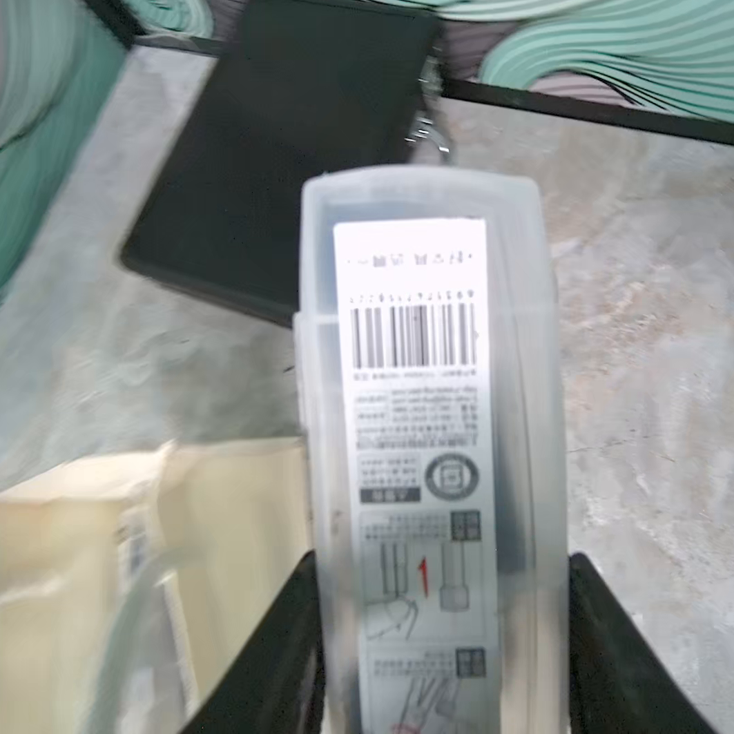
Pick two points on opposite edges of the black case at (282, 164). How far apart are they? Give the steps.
Actual span: about 30.9 cm
Edge pixels: (212, 300), (367, 3)
Span in pixels = sqrt((367 - 212)^2 + (300 - 3)^2) = 335 px
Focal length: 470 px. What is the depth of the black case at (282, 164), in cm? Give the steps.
Depth = focal length * actual span / span in pixels = 470 * 30.9 / 335 = 43.4 cm
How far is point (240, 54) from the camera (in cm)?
46.3
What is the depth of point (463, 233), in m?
0.08
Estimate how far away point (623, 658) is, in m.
0.07
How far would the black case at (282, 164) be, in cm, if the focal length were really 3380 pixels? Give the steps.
Depth = focal length * actual span / span in pixels = 3380 * 30.9 / 335 = 311.8 cm
